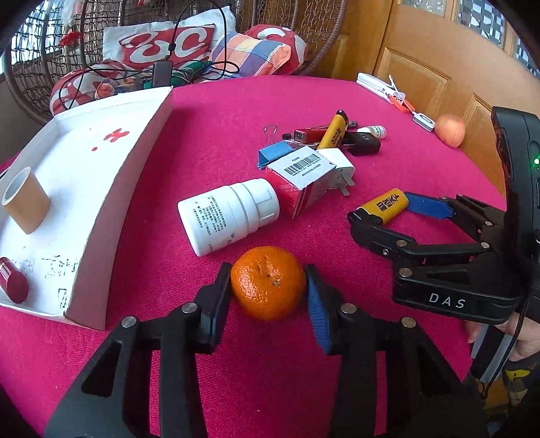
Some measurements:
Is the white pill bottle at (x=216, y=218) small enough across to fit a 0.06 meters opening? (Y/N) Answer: Y
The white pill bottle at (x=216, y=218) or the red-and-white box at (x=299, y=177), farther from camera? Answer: the red-and-white box
